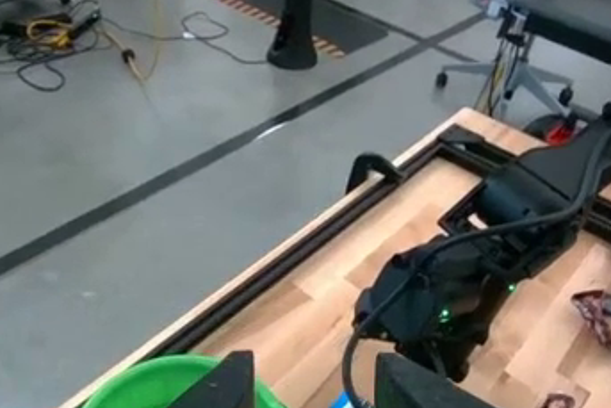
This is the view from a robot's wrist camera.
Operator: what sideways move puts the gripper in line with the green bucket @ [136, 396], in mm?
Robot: left by 116
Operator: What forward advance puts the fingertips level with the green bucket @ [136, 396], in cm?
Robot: 31.2
